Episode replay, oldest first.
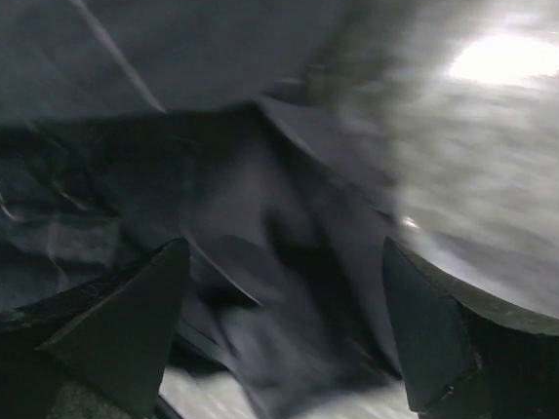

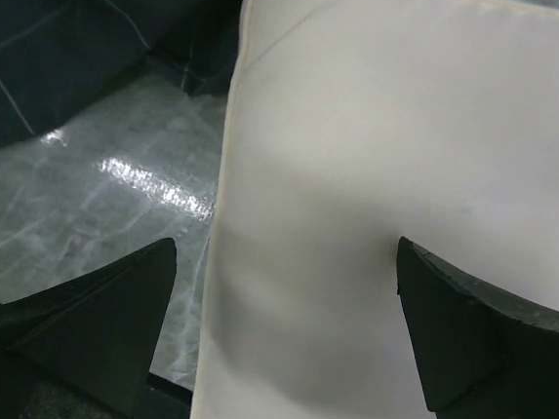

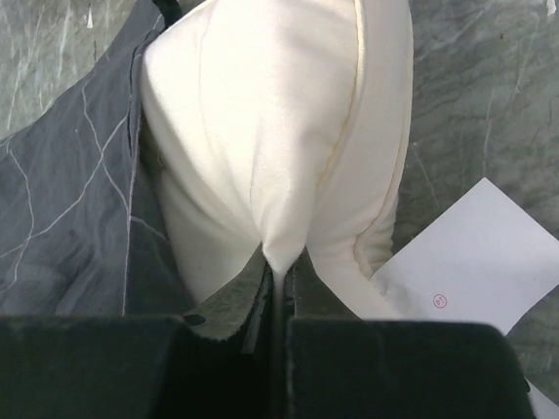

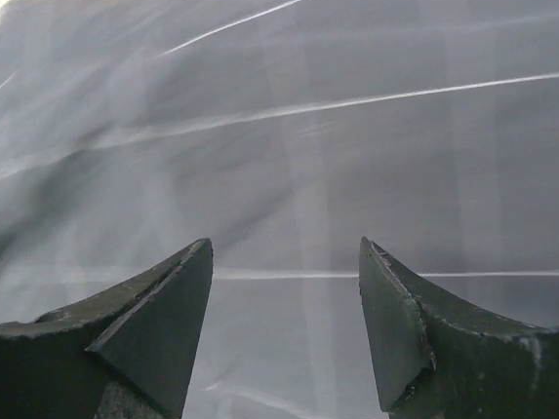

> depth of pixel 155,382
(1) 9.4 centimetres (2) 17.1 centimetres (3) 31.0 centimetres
1
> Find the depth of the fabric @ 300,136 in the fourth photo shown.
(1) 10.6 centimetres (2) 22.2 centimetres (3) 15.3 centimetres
2
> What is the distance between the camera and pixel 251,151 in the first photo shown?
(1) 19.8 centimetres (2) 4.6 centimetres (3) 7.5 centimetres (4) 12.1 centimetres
1
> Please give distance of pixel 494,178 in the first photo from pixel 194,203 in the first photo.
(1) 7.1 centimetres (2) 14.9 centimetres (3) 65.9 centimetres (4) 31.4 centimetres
2
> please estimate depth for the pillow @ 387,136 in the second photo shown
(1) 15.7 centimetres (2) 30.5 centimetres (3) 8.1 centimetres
1
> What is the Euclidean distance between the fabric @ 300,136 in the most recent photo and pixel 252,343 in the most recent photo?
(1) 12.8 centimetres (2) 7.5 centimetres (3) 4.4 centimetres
1
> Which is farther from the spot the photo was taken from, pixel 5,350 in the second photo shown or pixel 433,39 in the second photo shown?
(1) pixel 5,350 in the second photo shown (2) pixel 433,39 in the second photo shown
2
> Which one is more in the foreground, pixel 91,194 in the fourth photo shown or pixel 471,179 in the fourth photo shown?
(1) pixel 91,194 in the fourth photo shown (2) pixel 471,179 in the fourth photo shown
2
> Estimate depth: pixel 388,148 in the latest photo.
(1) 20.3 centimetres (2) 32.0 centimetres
1
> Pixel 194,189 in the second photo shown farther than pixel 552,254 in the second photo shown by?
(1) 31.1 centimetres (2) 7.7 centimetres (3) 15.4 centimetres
2
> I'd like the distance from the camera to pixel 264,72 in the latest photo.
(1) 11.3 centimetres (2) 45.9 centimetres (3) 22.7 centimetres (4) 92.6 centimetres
3
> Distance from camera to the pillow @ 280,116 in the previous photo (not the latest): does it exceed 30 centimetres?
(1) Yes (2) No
2
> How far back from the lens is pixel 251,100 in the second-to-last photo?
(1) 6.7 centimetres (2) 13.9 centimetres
2
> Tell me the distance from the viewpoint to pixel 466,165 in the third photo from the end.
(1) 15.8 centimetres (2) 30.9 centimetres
1
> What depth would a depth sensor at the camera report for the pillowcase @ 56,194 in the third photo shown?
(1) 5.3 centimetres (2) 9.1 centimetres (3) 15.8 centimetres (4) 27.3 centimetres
4
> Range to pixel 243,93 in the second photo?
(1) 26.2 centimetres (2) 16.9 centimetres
2
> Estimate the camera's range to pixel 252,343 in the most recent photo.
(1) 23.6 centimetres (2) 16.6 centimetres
1
